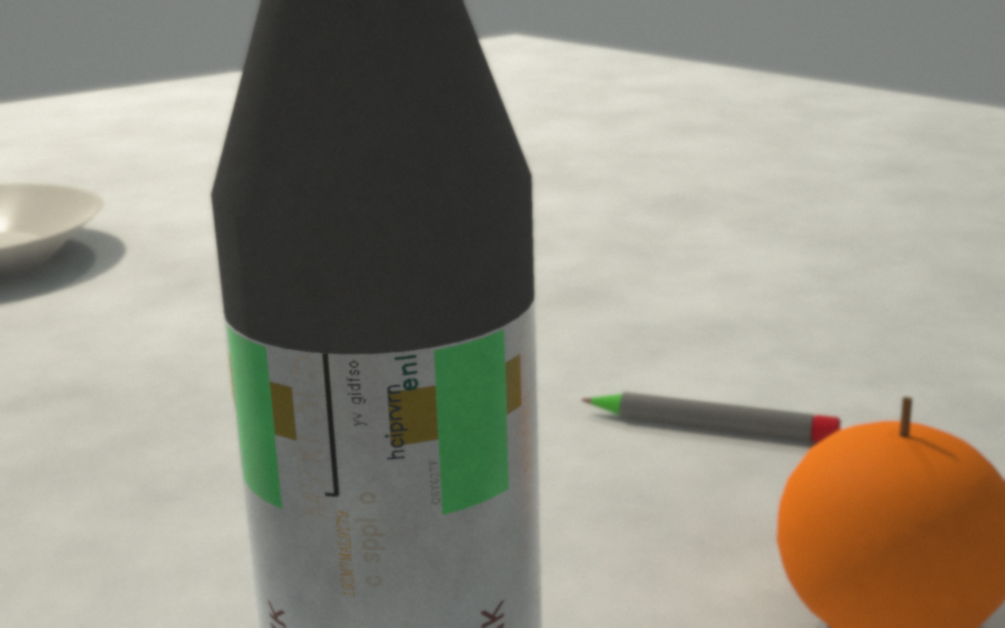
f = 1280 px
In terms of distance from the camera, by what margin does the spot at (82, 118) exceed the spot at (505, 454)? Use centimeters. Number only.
79.0
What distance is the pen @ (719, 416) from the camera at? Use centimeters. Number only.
44.7
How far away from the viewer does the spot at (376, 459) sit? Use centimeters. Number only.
22.6
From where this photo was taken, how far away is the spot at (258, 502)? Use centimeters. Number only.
24.2
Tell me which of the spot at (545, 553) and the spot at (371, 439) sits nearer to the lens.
spot at (371, 439)
